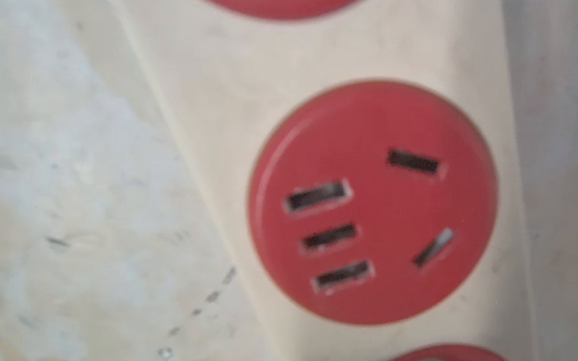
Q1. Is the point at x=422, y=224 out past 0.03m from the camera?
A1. yes

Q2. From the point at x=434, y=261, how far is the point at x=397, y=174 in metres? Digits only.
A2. 0.015

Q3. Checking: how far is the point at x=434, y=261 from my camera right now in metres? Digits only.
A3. 0.067

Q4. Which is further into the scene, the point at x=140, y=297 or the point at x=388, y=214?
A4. point at x=140, y=297

